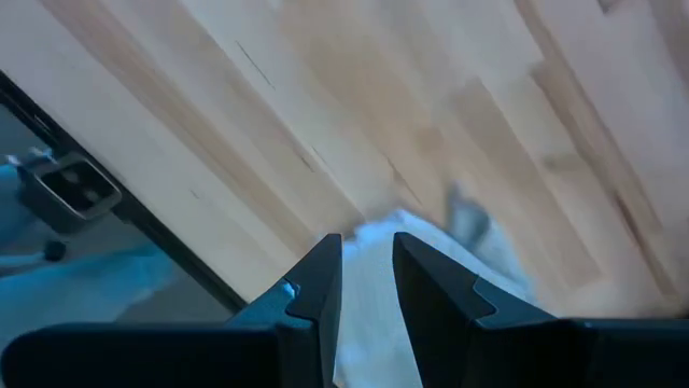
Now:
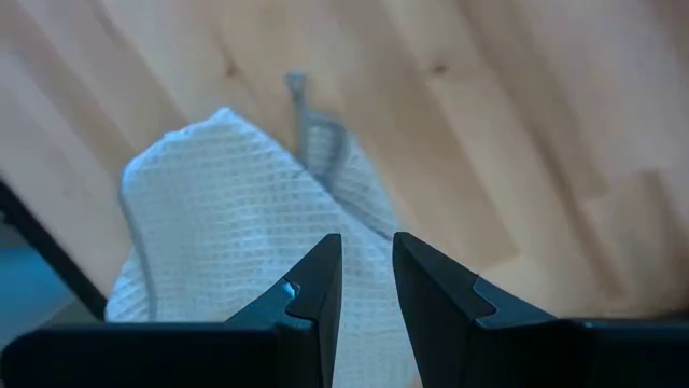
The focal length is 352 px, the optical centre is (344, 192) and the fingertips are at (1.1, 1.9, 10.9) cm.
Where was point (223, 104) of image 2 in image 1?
[390, 201]
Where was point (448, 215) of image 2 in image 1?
[554, 258]
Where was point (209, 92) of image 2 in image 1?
[377, 192]
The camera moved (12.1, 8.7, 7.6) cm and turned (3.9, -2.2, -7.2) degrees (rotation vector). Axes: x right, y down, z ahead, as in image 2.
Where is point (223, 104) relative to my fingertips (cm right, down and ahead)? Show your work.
Same point in image 1: (390, 201)
Lens distortion: small
Corrected for the turn = (390, 201) rotated by (-3.9, 2.2, 7.2) degrees = (401, 232)
Shift in x = 401 - 223 = 178 px
Pixels from centre = 401 - 344 = 57 px
Depth = (focal length · move right - pixels from centre · move ahead) / shift = (352 · 12.1 - 57 · 7.6) / 178 = (4259.2 - 433.2) / 178 = 3826 / 178 = 21.5 cm
Right of the camera = (x - centre x) · depth / focal length = (223 - 344) · 21.5 / 352 = -7.4 cm
Down from the camera = (y - centre y) · depth / focal length = (104 - 192) · 21.5 / 352 = -5.4 cm
From the fingertips = (right, down, depth) - fingertips = (-7.4, -5.4, 21.5) - (1.1, 1.9, 10.9) = (-8.5, -7.3, 10.6) cm
If I closed now, would that point be between the fingertips? no
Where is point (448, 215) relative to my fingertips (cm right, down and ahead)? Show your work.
Same point in image 1: (554, 258)
Lens distortion: small
Corrected for the turn = (554, 258) rotated by (-3.9, 2.2, 7.2) degrees = (565, 313)
Shift in x = 565 - 448 = 117 px
Pixels from centre = 565 - 344 = 221 px
Depth = (focal length · move right - pixels from centre · move ahead) / shift = (352 · 12.1 - 221 · 7.6) / 117 = (4259.2 - 1679.6) / 117 = 2579.6 / 117 = 22.0 cm
Right of the camera = (x - centre x) · depth / focal length = (448 - 344) · 22.0 / 352 = 6.5 cm
Down from the camera = (y - centre y) · depth / focal length = (215 - 192) · 22.0 / 352 = 1.4 cm
From the fingertips = (right, down, depth) - fingertips = (6.5, 1.4, 22.0) - (1.1, 1.9, 10.9) = (5.4, -0.5, 11.1) cm
If I closed now, would that point be between the fingertips? no
